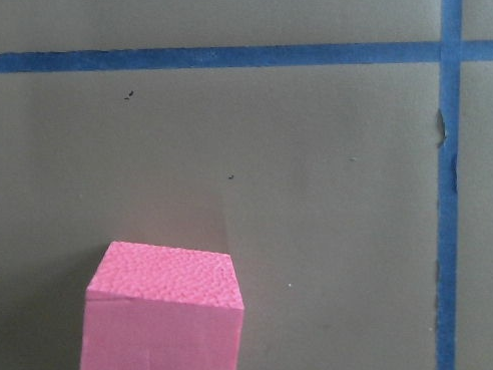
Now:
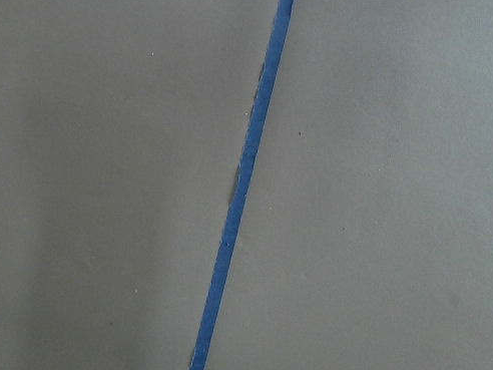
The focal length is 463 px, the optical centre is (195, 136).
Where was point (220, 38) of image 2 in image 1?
[374, 243]
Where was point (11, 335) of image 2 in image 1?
out of view
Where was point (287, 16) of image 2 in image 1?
[453, 194]
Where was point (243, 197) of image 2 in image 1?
out of view
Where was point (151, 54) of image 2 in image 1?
[288, 285]
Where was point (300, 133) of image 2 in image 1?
out of view
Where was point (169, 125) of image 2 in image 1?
[333, 368]
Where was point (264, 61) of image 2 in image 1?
[436, 258]
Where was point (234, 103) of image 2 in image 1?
[411, 319]
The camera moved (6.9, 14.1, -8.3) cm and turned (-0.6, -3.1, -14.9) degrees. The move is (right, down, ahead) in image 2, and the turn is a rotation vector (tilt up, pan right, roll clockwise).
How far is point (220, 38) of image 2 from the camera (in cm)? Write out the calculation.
In image 1: (374, 243)
Lens distortion: small
Without the rotation = (374, 243) rotated by (0.6, 3.1, 14.9) degrees = (369, 287)
Parallax in y = 287 - 38 = 249 px
Pixels from centre = 287 - 136 = 151 px
Depth = (focal length * move down - pixels from centre * move ahead) / parallax = (463 * 14.1 - 151 * (-8.3)) / 249 = (6528.3 - (-1253.3)) / 249 = 7781.6 / 249 = 31.3 cm
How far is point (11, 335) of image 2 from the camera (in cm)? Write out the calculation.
In image 1: out of view, so can't triangulate
Estimated depth ~ 34.0 cm
